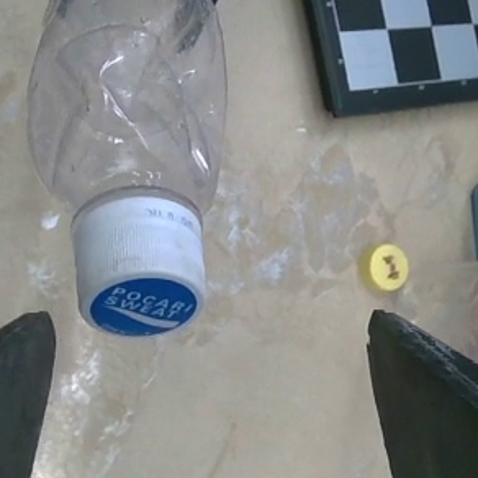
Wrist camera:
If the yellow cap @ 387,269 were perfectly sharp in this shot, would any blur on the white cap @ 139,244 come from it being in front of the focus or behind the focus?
In front of the focus.
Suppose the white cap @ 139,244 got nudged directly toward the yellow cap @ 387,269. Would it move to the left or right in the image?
Right.
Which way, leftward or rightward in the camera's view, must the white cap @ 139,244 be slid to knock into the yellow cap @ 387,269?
Rightward.
